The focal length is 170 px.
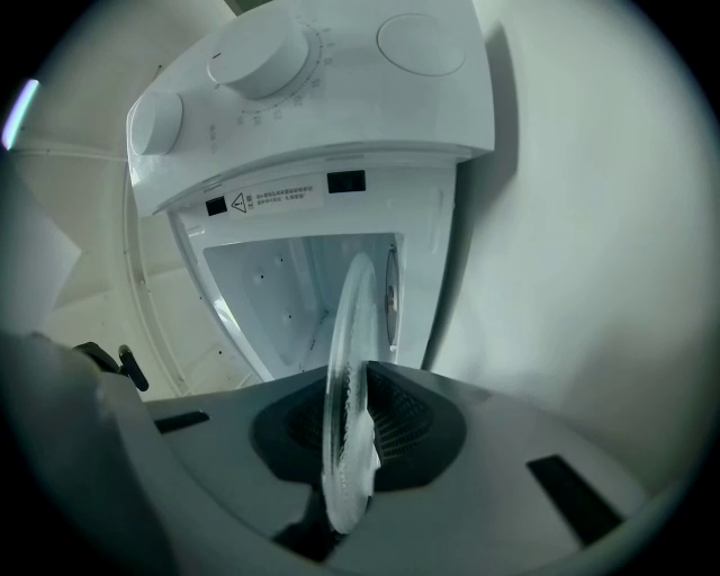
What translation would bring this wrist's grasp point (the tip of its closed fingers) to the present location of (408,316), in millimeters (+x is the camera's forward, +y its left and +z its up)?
(30, -45, 25)

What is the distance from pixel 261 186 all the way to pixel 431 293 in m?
0.139

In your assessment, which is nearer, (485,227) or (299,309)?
(485,227)

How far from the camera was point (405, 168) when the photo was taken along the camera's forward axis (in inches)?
3.25

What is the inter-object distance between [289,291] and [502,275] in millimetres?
336

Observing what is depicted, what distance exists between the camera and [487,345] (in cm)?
9.2

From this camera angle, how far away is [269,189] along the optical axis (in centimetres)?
9.2

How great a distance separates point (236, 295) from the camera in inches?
6.41

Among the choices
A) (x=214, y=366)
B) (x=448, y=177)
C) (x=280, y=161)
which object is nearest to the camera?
(x=280, y=161)

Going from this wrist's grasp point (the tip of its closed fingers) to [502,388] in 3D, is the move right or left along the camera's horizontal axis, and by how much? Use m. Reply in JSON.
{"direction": "right", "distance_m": 0.088}

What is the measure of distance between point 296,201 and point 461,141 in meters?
0.092

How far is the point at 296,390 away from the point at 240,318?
0.147 meters

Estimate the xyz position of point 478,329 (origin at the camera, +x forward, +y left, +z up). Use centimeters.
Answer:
(10.3, -8.0, -3.2)

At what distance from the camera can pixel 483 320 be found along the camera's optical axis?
98mm

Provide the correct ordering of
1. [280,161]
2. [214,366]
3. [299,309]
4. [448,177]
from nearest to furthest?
[280,161], [448,177], [299,309], [214,366]

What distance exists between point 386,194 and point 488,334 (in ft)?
0.350

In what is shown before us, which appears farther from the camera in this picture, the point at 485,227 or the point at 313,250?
the point at 313,250

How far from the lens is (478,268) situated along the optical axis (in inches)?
4.00

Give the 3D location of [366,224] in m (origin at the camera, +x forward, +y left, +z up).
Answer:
(0.101, -0.002, 0.036)

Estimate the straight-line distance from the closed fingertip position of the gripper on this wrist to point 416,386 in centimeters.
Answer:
4.7

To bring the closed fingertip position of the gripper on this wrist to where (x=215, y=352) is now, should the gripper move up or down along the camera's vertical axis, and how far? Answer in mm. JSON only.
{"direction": "down", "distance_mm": 1098}

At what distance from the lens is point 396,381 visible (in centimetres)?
8.0

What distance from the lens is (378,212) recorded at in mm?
97

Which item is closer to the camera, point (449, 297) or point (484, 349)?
point (484, 349)

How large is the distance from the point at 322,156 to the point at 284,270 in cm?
27.8

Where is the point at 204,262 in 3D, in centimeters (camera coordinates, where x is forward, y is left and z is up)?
(12.4, 14.6, 1.9)

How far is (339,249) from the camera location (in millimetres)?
384
